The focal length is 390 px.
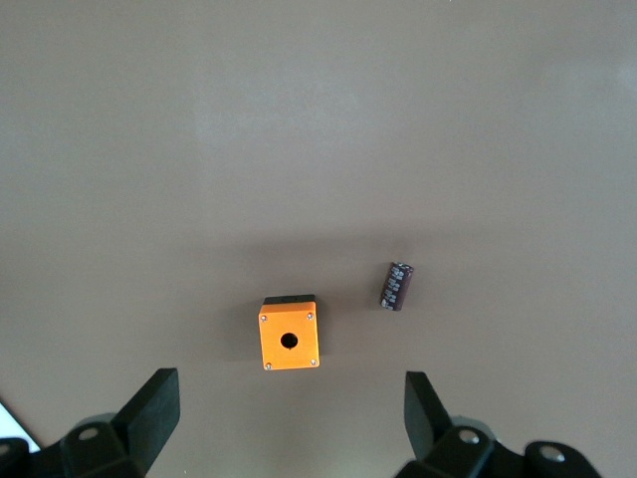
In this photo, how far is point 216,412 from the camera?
574mm

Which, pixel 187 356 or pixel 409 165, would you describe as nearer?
pixel 409 165

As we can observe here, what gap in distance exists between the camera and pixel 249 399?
0.57m

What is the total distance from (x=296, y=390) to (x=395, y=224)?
0.28m

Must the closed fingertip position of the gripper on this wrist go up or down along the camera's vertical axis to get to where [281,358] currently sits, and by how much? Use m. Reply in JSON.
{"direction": "down", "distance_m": 0.091}

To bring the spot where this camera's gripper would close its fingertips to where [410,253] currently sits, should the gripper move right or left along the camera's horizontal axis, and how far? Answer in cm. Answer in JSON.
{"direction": "right", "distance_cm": 13.4}

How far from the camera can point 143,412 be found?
12.0cm

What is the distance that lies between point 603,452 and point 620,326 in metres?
0.21

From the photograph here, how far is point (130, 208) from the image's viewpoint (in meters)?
0.51

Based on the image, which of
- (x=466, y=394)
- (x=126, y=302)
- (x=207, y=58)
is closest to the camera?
(x=207, y=58)

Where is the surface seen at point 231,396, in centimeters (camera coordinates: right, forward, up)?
(-13.3, 57.0, -23.2)

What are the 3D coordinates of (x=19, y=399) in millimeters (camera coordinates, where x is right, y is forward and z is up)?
(-445, 563, -235)

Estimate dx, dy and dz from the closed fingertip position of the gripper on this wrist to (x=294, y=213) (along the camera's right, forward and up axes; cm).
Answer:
(-2.5, 35.4, 9.6)

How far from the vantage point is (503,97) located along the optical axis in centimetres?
49.3

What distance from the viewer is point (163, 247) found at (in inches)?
20.61

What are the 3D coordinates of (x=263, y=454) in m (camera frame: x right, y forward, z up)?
(-0.089, 0.591, -0.330)

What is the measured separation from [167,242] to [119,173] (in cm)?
10.8

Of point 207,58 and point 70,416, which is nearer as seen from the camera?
point 207,58

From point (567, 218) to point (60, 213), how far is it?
689mm

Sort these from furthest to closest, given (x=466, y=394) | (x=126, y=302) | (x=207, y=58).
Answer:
(x=466, y=394) > (x=126, y=302) > (x=207, y=58)

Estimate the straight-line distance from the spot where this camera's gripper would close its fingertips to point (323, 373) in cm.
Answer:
42.4

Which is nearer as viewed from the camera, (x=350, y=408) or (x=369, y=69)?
(x=369, y=69)

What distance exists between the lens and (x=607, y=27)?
1.571 feet

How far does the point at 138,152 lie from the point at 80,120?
0.08 meters

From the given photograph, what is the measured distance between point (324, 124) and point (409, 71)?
0.13 m

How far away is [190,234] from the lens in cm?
52.1

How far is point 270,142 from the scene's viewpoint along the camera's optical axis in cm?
49.9
